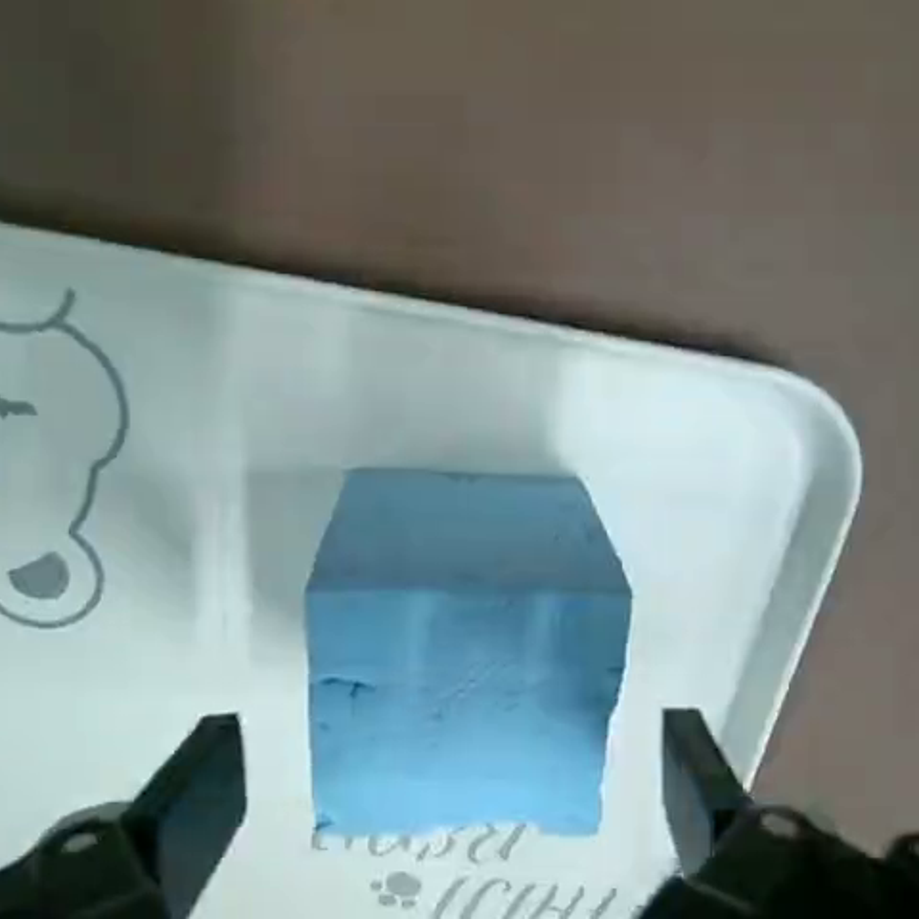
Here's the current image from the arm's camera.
Say whether I should move up or down, in my camera's view, to point at the blue foam block.
up

